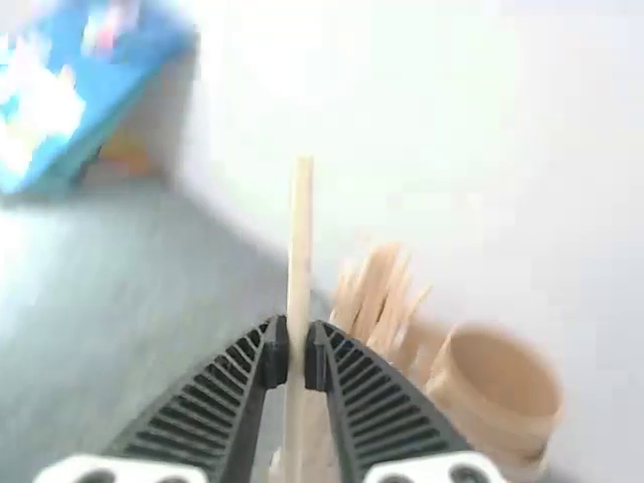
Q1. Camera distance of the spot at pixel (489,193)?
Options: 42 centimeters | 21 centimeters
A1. 42 centimeters

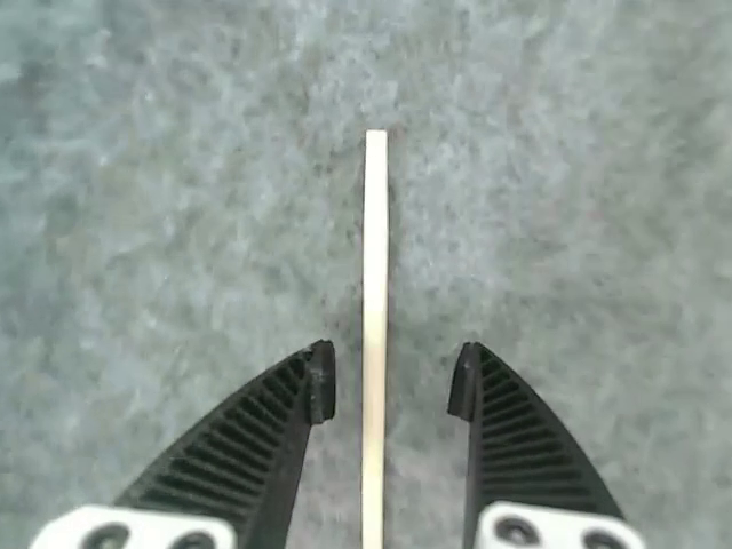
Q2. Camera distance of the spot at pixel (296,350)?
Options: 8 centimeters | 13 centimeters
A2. 13 centimeters

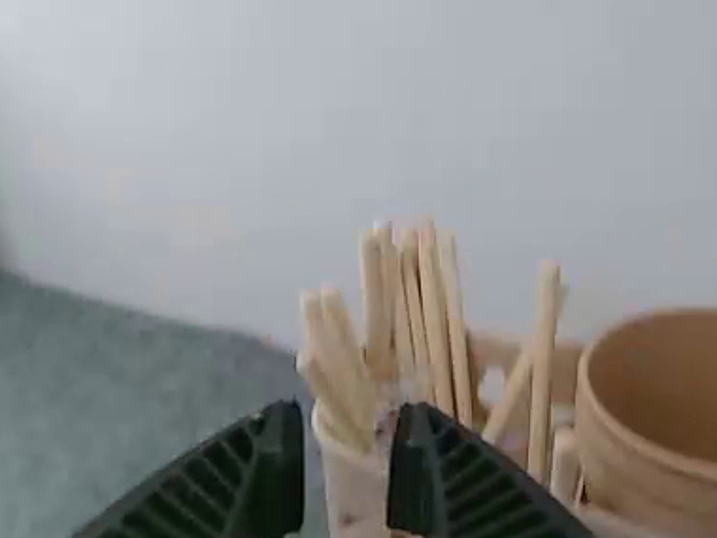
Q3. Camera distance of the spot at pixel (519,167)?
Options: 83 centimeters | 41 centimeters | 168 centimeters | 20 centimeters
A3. 41 centimeters

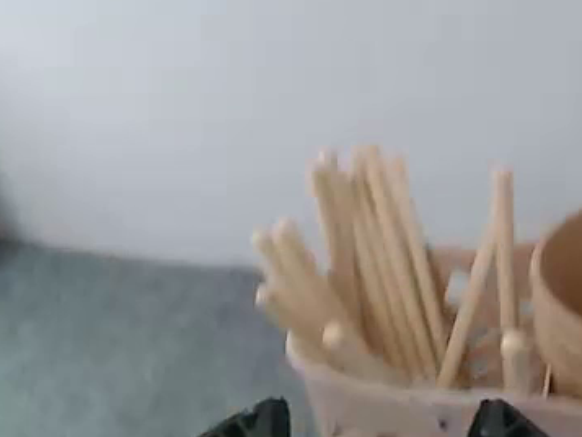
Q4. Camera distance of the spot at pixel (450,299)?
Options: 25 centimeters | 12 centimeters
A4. 25 centimeters

